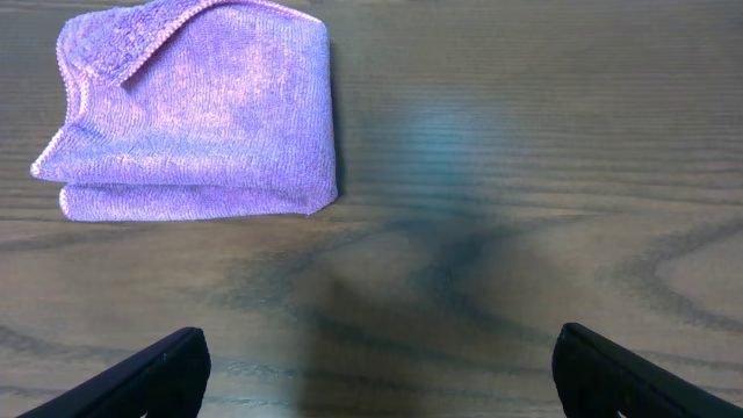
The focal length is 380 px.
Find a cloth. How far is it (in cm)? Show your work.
Position in the image: (192, 139)
Edges: (66, 114), (331, 103)
Apparent size = √((331 - 66)² + (114 - 103)²) = 265 px
Physical size ≈ 14.8 cm
Depth = focal length × physical size / apparent size = 380 × 14.8 / 265 = 21.2 cm
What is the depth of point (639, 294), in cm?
19.5
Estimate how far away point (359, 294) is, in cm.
19.7
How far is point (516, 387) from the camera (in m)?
0.178
